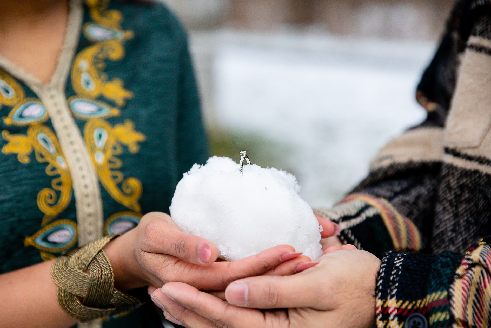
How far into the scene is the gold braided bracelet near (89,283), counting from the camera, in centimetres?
Depth: 36.2 cm.
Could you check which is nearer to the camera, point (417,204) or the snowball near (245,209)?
The snowball near (245,209) is the nearer one.
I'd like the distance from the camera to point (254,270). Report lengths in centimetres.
About 31.7 cm.
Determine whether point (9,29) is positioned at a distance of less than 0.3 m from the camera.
Nope.
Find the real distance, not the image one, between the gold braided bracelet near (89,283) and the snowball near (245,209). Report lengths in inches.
About 5.8 in.
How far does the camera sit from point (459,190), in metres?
About 0.403 m from the camera.
